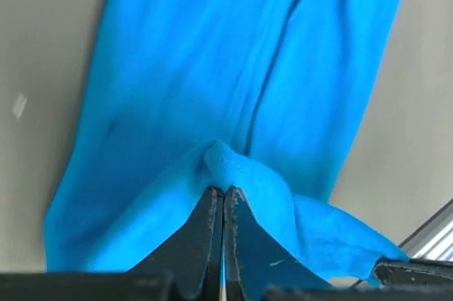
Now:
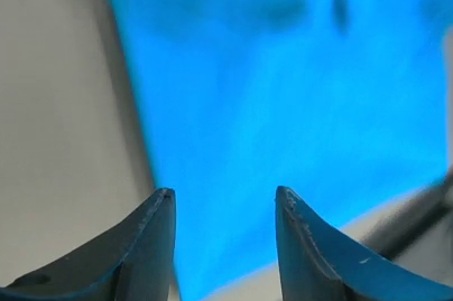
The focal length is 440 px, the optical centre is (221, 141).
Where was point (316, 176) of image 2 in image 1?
out of view
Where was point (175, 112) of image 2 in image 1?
out of view
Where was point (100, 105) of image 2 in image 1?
out of view
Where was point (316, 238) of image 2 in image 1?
on the gripper
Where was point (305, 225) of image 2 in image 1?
on the gripper
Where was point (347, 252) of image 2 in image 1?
on the gripper
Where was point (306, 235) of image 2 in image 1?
on the gripper
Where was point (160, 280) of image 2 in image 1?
on the gripper
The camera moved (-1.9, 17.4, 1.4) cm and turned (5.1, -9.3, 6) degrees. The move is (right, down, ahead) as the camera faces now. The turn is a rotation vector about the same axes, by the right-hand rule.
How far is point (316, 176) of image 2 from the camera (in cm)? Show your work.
Match in image 1: out of view, so can't triangulate
Depth by eye ≈ 29.0 cm
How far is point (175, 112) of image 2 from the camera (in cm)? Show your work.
Match in image 1: out of view, so can't triangulate
Depth by eye ≈ 23.3 cm
